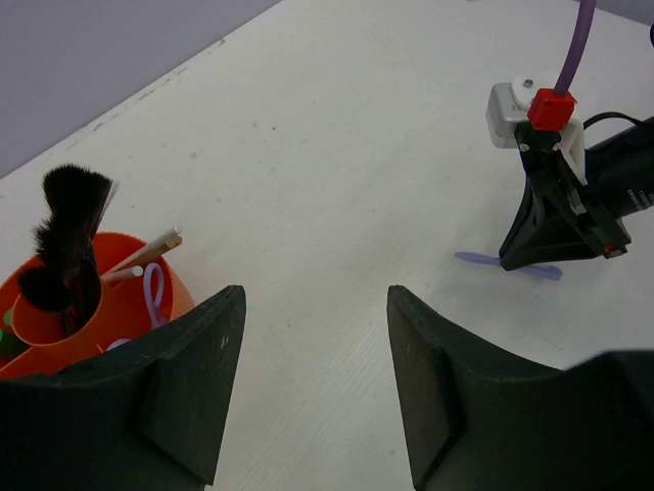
extra camera distance pixel 587,312 compared to pixel 449,467: 12 in
pixel 446,475 range from camera: 3 in
pixel 254,281 depth (from camera): 16 in
deeper of pixel 260,376 and pixel 174,241: Pixel 260,376
depth of pixel 78,337: 10 in
pixel 78,337 ↔ pixel 174,241 distance: 4 in
